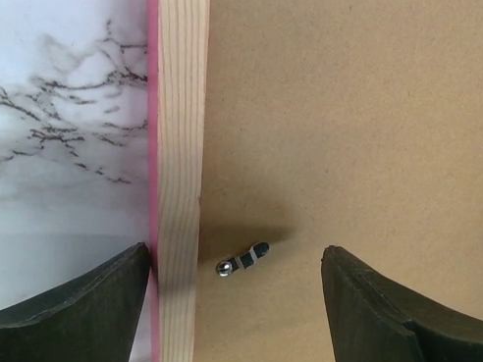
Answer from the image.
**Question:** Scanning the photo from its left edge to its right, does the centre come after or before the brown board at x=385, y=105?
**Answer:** Before.

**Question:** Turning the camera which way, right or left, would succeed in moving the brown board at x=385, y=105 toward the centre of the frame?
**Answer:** Right.

